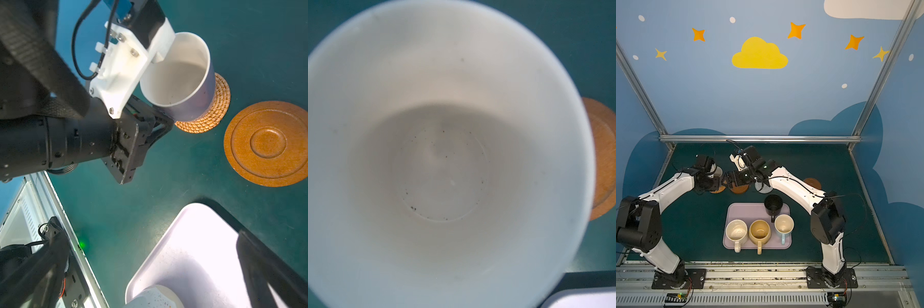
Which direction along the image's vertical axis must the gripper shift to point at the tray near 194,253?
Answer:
down
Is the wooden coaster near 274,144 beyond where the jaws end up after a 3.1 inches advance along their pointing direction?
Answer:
Yes
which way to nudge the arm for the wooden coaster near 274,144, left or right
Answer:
right
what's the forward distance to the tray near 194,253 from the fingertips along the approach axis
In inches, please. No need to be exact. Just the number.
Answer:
4
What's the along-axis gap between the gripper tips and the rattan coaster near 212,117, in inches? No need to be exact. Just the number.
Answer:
8
